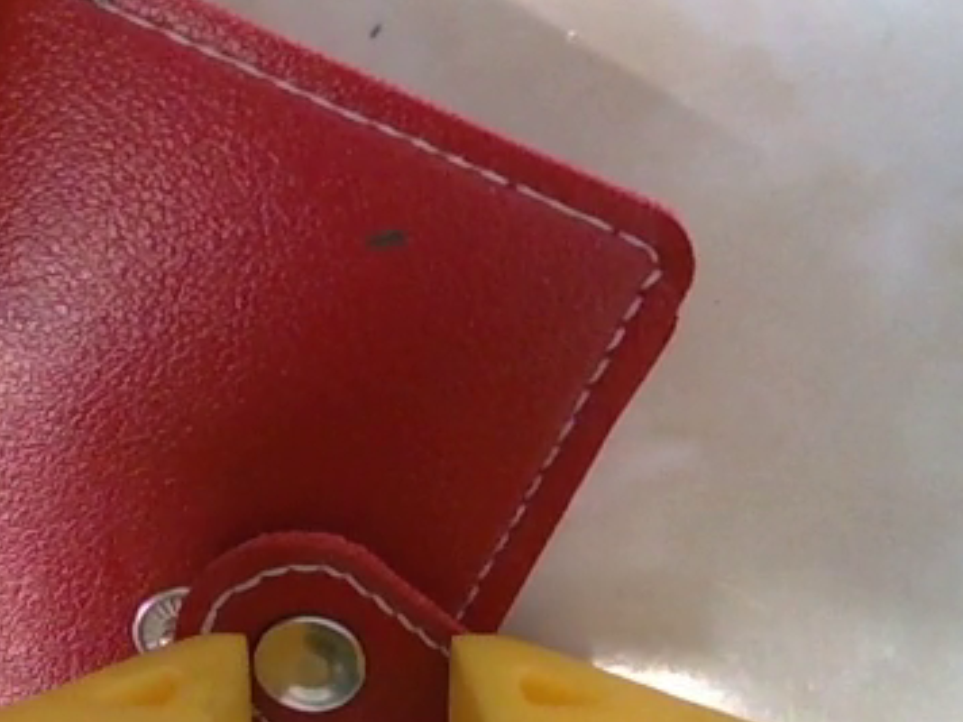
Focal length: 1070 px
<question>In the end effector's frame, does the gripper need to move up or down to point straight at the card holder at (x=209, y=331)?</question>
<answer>up</answer>
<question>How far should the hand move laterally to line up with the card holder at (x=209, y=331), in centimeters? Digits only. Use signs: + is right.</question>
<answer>-1.2</answer>
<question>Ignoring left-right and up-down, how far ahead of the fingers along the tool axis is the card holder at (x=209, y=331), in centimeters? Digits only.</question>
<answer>1.3</answer>
